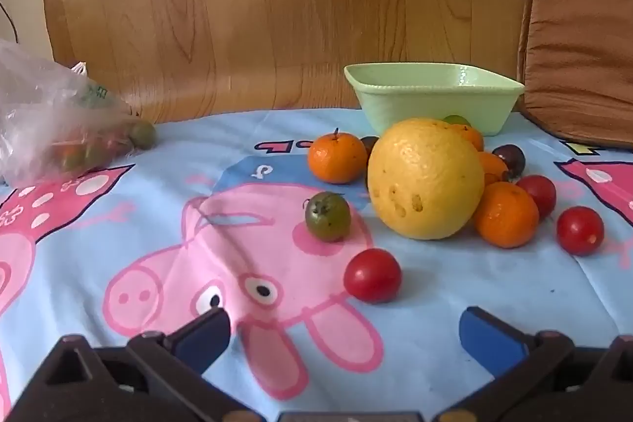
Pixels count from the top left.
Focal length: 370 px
Input: What gripper opening do I need for the green tomato seen at [328, 215]?
Output: 1.0 inches
Input: How much is the width of the large yellow citrus?
Output: 2.4 inches
Input: Say the depth of the brown cushion.
Output: 15.2 inches
Input: Find the distance between the pale green bowl and the camera.
Output: 11.5 inches
